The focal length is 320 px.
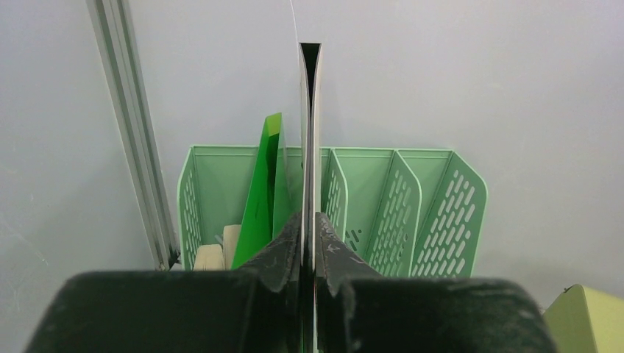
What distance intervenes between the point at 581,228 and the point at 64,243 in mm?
681

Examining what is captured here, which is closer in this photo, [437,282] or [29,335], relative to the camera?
[437,282]

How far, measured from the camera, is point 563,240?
467 mm

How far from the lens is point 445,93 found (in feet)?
1.230

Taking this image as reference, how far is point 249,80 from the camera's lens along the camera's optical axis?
0.393 meters

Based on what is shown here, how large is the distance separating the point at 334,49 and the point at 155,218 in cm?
38.1

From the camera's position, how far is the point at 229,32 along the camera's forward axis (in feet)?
1.193

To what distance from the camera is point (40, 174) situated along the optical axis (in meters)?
0.320

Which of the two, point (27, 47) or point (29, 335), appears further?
point (29, 335)

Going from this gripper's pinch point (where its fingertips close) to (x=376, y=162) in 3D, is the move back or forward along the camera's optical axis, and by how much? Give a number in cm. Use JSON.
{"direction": "forward", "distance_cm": 24.7}

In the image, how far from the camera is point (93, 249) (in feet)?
1.352

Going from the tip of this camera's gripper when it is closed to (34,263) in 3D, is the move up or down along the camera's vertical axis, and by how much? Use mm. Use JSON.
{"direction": "down", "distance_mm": 70}

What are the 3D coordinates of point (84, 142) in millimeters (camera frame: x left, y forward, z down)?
(269, 367, -44)

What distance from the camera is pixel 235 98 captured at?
1.343 feet

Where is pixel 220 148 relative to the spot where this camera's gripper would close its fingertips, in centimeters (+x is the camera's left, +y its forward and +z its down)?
(10.5, 21.4, -5.4)

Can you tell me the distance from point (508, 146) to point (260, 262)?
41.6cm

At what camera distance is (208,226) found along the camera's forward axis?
0.380m

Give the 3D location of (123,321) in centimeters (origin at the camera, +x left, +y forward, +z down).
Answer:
(1.9, 3.1, 1.4)

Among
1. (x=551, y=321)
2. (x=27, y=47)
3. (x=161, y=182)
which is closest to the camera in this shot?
(x=27, y=47)

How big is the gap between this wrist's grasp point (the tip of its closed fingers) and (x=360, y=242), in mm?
335

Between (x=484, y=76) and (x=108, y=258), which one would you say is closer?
(x=484, y=76)

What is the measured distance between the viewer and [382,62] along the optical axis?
36.5cm

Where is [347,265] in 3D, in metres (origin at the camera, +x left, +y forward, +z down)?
(-0.009, 0.083, 0.023)

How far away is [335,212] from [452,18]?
241 mm

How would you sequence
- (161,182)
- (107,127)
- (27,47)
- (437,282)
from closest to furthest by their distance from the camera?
1. (437,282)
2. (27,47)
3. (107,127)
4. (161,182)

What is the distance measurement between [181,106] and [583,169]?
53.2 centimetres

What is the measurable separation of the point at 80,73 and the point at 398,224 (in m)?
0.401
